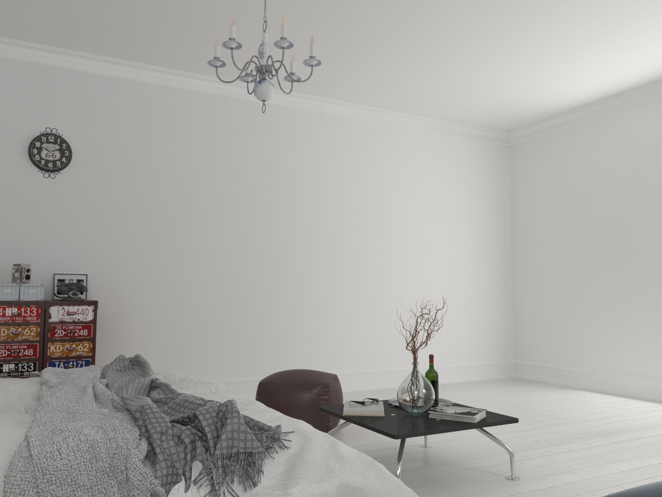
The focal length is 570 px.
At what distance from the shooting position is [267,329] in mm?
5549

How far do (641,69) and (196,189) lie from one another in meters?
4.20

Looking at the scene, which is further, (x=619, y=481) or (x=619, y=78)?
(x=619, y=78)

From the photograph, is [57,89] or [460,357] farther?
[460,357]

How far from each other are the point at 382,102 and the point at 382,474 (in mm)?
4823

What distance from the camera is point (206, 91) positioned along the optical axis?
5.42 m

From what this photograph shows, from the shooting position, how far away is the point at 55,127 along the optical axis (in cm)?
479

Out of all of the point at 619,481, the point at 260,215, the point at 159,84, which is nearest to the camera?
the point at 619,481

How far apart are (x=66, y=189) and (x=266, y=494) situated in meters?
3.88

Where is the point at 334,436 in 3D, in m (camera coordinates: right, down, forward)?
(0.02, 1.31, 3.99)

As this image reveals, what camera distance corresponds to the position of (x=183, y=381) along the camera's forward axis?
3050 millimetres

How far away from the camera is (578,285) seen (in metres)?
6.27

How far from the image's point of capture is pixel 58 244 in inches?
187

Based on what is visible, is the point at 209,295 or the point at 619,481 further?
the point at 209,295

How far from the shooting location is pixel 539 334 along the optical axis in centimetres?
671

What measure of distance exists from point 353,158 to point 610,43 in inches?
103

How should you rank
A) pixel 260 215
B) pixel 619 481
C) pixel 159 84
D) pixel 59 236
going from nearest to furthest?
pixel 619 481
pixel 59 236
pixel 159 84
pixel 260 215

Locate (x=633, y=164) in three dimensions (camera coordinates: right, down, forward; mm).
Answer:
(3036, -848, 5760)

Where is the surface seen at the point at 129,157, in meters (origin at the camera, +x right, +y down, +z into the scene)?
(-1.78, -0.80, 5.06)

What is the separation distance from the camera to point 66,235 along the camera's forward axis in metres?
4.77

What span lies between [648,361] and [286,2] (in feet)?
15.2

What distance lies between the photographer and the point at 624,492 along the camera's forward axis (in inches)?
67.6

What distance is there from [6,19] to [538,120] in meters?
5.42
